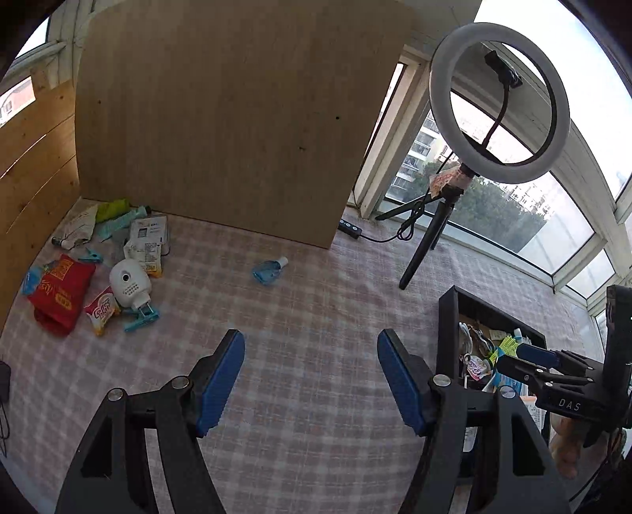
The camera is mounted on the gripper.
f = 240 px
**Question:** distance from camera to the spot at (291, 74)?
**Answer:** In this image, the depth of the spot at (291, 74) is roughly 22.9 cm.

**Question:** Which object has the greater depth, the black tripod located at (429, 237) or the white round gadget located at (128, 283)?
**Answer:** Ranking the black tripod located at (429, 237) and the white round gadget located at (128, 283) by depth, the farther comes out as the black tripod.

**Question:** How far does the camera sit from the switch located at (350, 228)?
**Answer:** The switch located at (350, 228) has a depth from the camera of 42.8 cm.

**Question:** Depth reading at the blue bottle located at (269, 271)?
**Answer:** In this image, the depth of the blue bottle located at (269, 271) is roughly 33.4 cm.

**Question:** Which is further off, the teal clip located at (142, 316) or the spot at (403, 202)?
**Answer:** Out of the teal clip located at (142, 316) and the spot at (403, 202), the one further from the camera is the spot at (403, 202).

